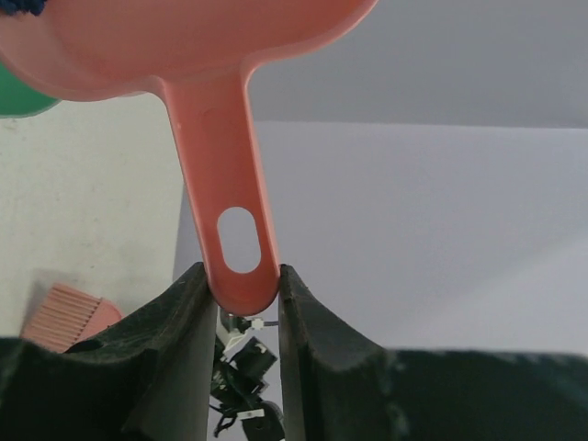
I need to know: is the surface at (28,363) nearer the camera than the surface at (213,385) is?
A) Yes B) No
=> A)
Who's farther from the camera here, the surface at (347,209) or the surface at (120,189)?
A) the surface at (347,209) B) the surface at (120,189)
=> A)
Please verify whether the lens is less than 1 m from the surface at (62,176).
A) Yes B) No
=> A)
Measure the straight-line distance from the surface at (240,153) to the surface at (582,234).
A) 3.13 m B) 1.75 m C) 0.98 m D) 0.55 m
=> C)
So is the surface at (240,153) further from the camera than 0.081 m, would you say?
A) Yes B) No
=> A)
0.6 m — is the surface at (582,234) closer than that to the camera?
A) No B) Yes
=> A)
